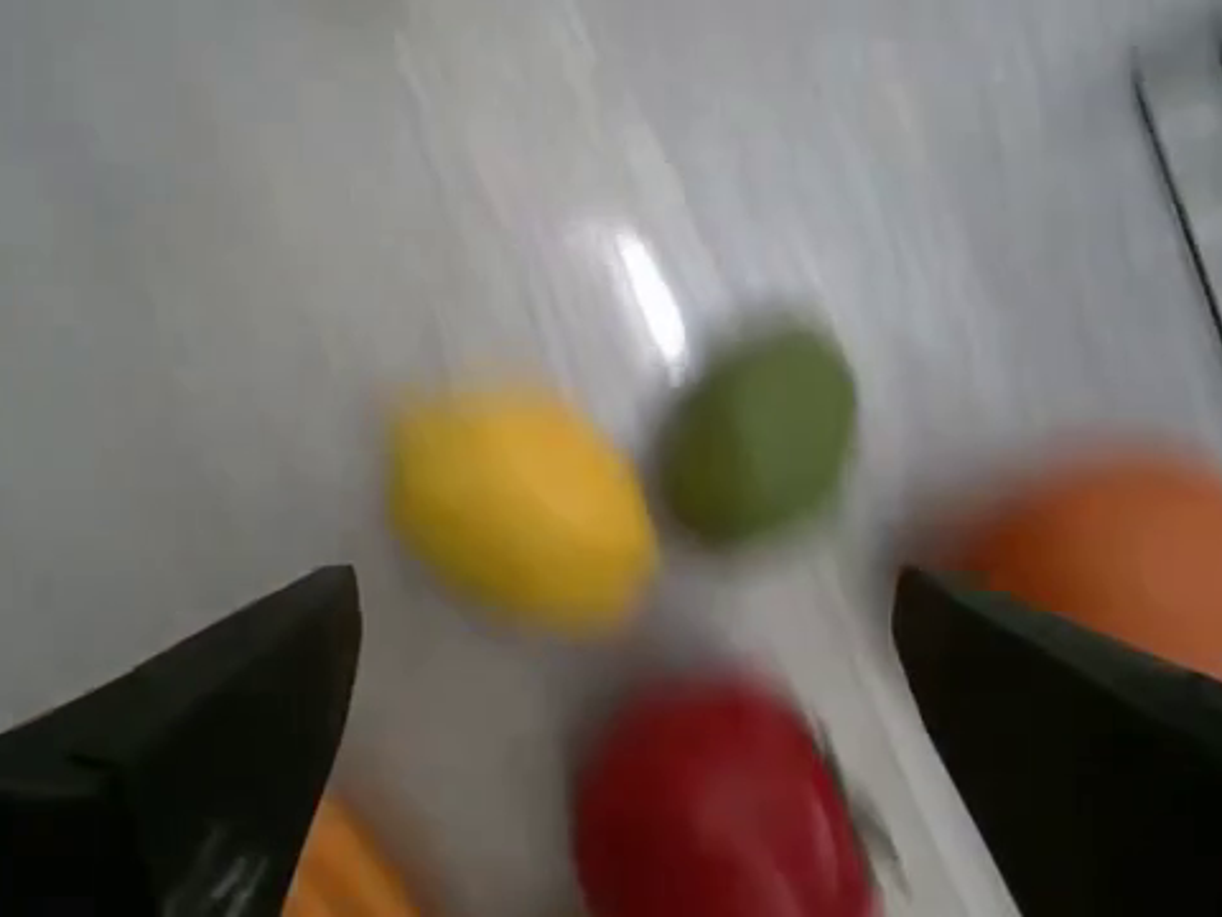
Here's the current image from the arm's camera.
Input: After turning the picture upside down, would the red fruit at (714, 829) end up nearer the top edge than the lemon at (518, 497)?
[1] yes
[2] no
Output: [1] yes
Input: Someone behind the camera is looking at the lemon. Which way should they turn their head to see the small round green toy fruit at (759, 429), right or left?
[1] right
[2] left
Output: [1] right
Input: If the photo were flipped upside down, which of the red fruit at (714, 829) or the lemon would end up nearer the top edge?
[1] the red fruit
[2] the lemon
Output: [1] the red fruit
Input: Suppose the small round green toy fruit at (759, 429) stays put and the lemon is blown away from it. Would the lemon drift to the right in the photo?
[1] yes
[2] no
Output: [2] no
